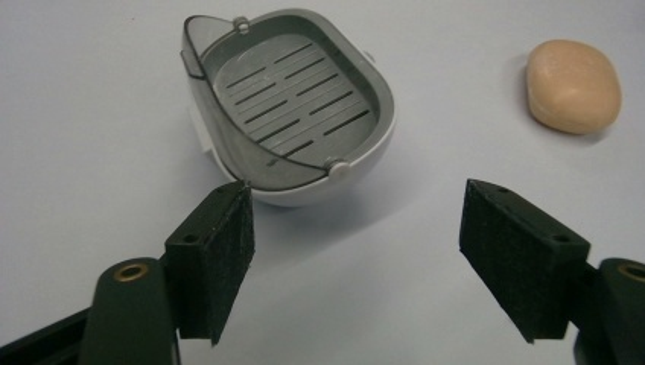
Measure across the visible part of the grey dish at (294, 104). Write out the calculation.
Physical size ≈ 8.5 cm
Opposite edges: (205, 125), (373, 66)
Size in the image = sqrt((373 - 205)^2 + (125 - 66)^2) = 178 px
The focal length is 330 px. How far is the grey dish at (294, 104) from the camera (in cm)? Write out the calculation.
Depth = focal length * physical size / size in the image = 330 * 8.5 / 178 = 15.8 cm
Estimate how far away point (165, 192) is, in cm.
17.7
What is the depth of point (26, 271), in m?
0.15
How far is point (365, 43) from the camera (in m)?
0.27
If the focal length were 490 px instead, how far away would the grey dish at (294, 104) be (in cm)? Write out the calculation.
Depth = focal length * physical size / size in the image = 490 * 8.5 / 178 = 23.4 cm
